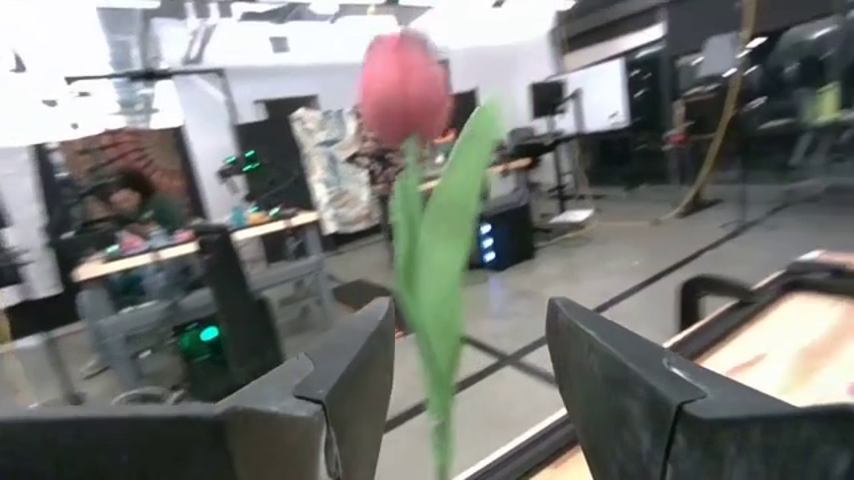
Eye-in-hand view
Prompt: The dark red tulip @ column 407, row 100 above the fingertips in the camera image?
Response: Yes.

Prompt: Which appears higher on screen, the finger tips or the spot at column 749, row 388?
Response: The finger tips are higher in the 2D image.

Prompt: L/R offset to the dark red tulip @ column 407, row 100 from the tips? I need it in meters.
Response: 0.019 meters to the left or so.

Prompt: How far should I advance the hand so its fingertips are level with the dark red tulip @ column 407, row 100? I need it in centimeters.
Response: It's 6.5 centimeters.

